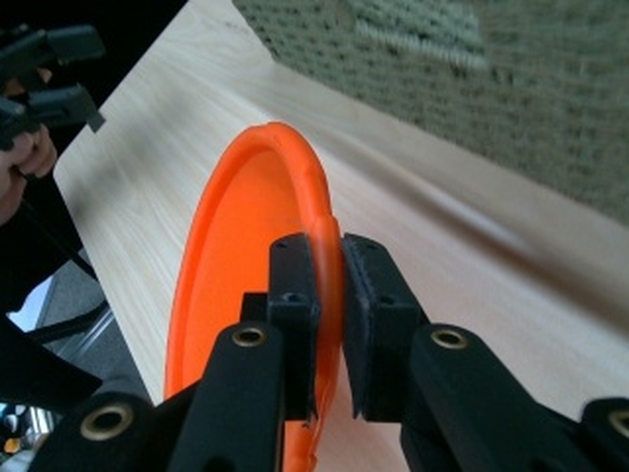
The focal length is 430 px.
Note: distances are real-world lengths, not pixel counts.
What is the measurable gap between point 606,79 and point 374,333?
12.1 centimetres

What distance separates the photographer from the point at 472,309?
21.0cm

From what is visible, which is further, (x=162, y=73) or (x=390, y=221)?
(x=162, y=73)

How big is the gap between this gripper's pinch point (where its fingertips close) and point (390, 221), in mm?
145

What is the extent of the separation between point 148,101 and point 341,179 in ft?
0.95

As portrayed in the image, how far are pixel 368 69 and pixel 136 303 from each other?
242 mm

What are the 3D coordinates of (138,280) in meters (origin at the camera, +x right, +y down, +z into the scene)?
(-0.144, 0.036, 0.339)

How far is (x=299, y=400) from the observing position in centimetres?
7.5

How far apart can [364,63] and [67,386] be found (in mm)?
498

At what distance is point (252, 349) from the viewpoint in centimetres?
6.5

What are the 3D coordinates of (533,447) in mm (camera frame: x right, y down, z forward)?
(24, 23, 48)

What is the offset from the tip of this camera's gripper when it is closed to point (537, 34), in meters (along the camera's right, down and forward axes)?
(0.071, -0.071, 0.028)

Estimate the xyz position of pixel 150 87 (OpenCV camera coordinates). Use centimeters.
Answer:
(-18.6, -16.8, 46.9)

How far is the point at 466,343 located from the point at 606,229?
168mm

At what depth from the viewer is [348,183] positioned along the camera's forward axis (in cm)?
27.6

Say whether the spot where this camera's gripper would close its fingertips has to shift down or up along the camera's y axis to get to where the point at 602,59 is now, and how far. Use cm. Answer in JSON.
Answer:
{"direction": "up", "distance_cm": 5.8}

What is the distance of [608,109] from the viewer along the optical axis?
0.15 meters

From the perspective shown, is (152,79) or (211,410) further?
(152,79)

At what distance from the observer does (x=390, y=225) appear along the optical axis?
0.25m

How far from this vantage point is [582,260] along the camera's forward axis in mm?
196

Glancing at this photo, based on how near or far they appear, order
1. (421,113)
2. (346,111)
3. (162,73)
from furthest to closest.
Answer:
(162,73)
(346,111)
(421,113)

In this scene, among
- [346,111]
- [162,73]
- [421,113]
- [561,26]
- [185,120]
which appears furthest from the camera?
[162,73]

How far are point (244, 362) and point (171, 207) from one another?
31.9 cm

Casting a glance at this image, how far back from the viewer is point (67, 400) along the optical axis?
0.50m

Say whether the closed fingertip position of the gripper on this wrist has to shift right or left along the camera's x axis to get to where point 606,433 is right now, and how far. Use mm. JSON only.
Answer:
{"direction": "right", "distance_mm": 34}

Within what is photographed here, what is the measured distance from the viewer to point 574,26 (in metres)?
0.13

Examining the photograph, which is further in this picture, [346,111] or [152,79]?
[152,79]
